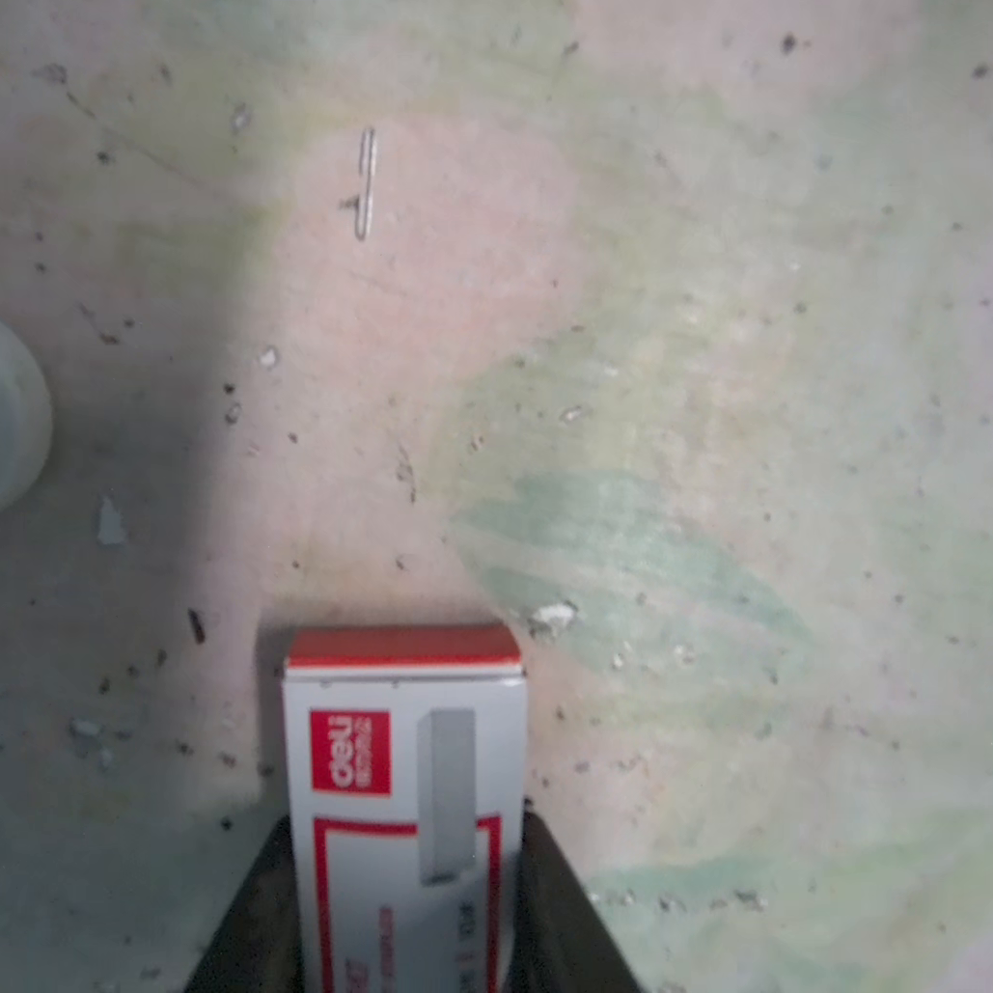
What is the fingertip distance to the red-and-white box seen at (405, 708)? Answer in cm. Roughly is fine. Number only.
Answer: 3
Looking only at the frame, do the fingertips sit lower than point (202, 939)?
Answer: no
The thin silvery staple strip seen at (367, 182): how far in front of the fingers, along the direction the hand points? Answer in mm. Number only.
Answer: 28
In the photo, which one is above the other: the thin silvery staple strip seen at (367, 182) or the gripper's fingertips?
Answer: the thin silvery staple strip seen at (367, 182)
